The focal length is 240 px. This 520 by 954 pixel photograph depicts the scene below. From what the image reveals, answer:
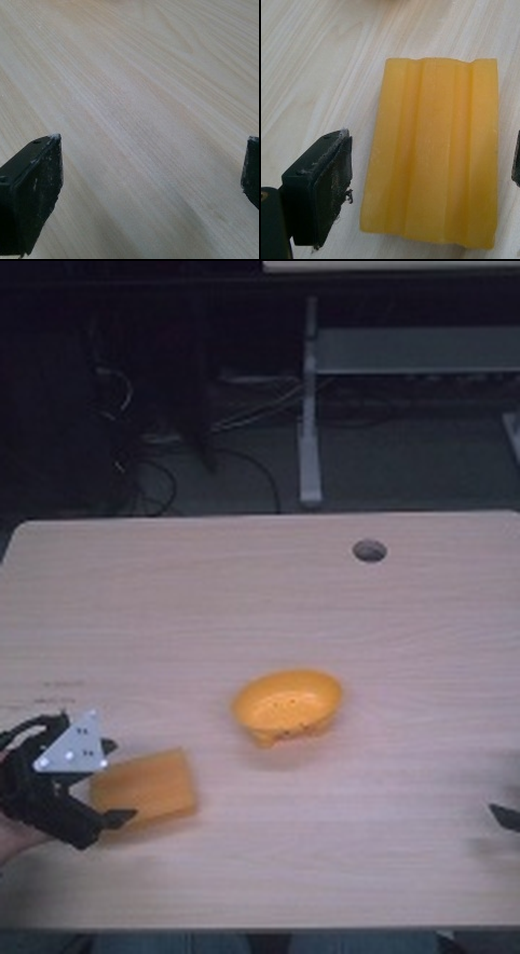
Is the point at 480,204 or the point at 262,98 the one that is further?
the point at 262,98

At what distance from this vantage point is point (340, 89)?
0.192 metres

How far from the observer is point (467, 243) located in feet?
0.364

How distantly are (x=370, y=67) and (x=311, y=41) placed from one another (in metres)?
0.066

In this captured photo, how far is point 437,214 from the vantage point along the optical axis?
4.60 inches

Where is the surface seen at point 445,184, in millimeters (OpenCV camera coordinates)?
(29, 29, 120)

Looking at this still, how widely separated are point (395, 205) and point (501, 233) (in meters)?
0.068

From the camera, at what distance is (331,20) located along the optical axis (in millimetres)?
219

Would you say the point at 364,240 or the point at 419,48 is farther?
the point at 419,48

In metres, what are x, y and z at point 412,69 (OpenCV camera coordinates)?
(0.014, -0.038, 0.147)

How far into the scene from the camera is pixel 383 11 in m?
0.208

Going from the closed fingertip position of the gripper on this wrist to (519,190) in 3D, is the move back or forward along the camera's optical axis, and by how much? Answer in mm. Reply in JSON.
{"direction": "forward", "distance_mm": 26}

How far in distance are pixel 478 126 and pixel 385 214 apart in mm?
68

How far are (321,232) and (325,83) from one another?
14.7 cm

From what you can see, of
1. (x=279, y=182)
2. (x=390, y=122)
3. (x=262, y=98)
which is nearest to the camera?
(x=390, y=122)

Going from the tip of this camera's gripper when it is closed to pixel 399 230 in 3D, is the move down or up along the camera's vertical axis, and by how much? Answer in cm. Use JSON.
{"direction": "down", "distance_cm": 4.4}

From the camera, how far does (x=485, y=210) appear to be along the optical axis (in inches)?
4.42

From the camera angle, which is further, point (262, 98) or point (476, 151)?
point (262, 98)

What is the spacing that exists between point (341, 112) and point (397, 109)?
6.2 centimetres

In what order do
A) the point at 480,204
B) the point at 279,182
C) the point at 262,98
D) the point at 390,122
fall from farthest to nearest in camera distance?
the point at 262,98
the point at 279,182
the point at 390,122
the point at 480,204

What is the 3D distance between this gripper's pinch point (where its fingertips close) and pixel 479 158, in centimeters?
2.9

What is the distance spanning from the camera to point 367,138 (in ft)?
0.570

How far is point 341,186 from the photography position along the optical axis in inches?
3.42

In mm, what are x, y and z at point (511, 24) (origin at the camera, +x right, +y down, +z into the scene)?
(95, -83, 176)

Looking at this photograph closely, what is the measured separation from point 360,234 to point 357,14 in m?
0.182

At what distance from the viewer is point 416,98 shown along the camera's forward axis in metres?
0.140

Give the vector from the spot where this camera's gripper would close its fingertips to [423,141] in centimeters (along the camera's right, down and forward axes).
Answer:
(-0.2, -0.1, 1.7)
